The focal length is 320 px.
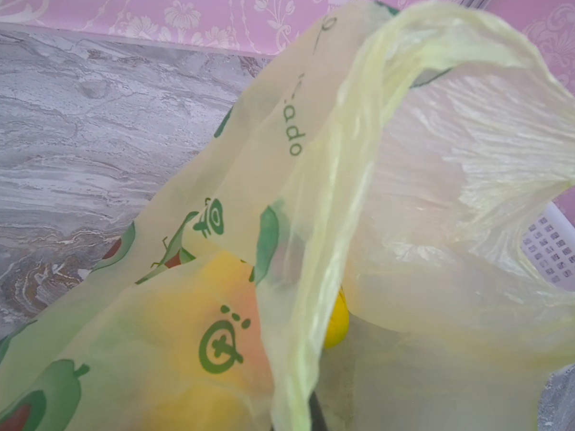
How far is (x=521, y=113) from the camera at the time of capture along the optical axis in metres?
0.102

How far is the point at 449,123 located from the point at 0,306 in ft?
0.983

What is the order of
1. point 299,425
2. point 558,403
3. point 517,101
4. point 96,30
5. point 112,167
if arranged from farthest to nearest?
point 96,30
point 558,403
point 112,167
point 517,101
point 299,425

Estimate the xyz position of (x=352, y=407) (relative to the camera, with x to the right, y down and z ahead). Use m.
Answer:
(0.056, 0.151, 0.266)

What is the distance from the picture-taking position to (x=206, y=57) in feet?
1.616

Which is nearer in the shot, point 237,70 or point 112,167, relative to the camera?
point 112,167

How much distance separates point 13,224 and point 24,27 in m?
0.266

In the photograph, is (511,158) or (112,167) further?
(112,167)

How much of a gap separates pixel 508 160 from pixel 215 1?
1.641 feet

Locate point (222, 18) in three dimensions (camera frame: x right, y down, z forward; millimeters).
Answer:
(-100, -287, 514)

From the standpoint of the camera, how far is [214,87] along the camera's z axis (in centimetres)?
45.9

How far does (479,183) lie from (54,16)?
524 mm

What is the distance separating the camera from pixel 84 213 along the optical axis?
29.2 cm

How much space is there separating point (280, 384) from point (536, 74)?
10.8 cm

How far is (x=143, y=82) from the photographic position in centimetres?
41.3

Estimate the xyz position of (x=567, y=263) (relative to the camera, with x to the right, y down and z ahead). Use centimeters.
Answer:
(33.6, 5.4, 37.0)

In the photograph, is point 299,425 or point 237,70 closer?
point 299,425

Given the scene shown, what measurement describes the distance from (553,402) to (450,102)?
1.401ft

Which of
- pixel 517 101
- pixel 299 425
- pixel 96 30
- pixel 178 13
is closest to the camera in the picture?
pixel 299 425

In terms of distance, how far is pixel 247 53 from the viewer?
0.565 meters

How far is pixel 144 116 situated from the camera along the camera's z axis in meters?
0.384

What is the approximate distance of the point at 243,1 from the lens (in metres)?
0.507

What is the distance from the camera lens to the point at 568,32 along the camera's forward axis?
583mm
